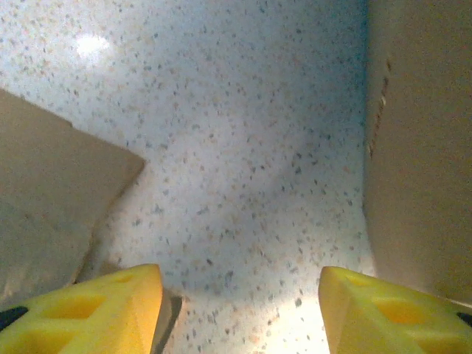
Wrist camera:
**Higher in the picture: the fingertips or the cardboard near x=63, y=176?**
In the picture, the cardboard near x=63, y=176 appears higher than the fingertips.

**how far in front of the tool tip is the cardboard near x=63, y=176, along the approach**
About 0.059 metres, forward only.

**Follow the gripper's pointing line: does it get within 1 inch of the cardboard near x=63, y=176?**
no

